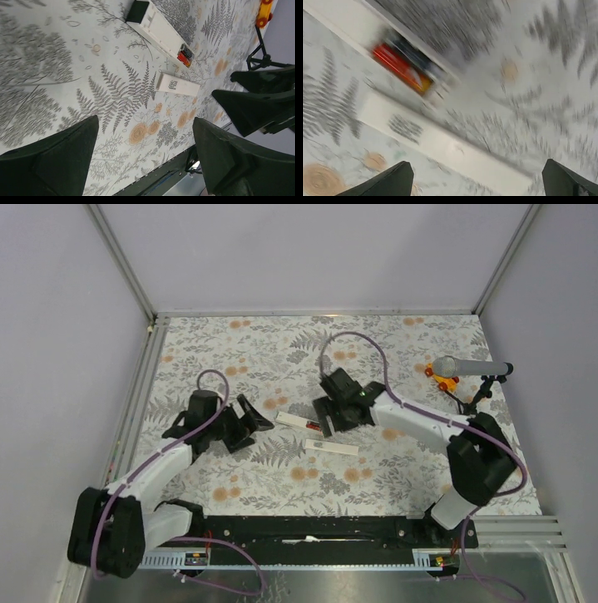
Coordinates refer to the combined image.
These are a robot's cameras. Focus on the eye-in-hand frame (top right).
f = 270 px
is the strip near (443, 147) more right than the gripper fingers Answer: nope
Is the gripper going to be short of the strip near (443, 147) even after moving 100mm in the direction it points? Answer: nope
